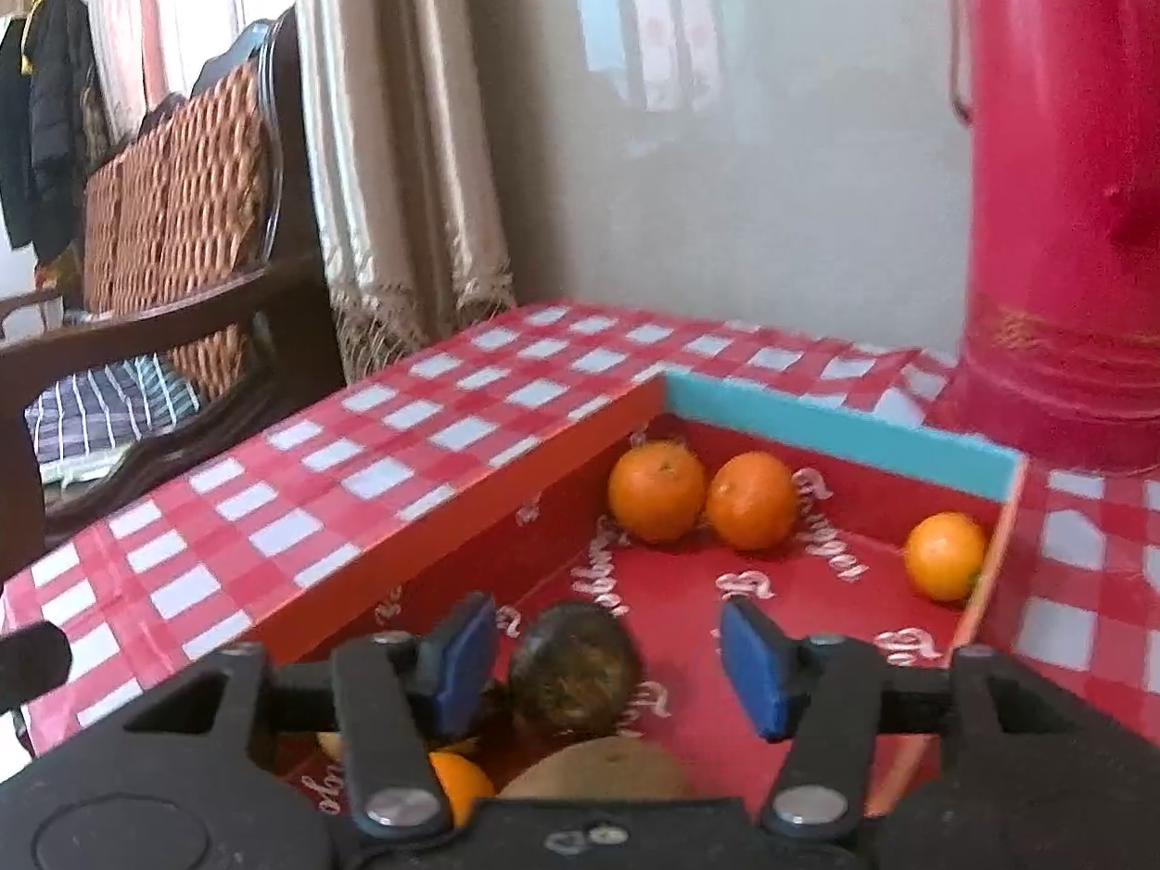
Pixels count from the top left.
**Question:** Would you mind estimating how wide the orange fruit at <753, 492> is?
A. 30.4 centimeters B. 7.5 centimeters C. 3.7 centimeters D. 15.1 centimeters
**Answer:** C.

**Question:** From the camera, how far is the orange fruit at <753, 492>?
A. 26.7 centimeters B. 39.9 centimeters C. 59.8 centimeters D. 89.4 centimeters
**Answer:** A.

